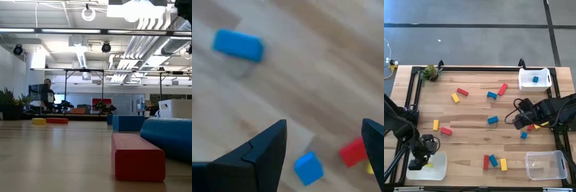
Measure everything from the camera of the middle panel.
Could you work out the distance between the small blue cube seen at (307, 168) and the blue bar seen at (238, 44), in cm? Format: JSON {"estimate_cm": 19.5}
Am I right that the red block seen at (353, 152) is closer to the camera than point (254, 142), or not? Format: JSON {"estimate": false}
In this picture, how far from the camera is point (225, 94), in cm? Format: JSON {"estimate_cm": 28.3}
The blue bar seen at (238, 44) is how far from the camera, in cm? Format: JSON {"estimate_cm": 25.1}
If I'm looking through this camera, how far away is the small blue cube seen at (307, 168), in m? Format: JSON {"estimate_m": 0.232}
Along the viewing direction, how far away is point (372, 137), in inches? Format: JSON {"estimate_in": 3.3}
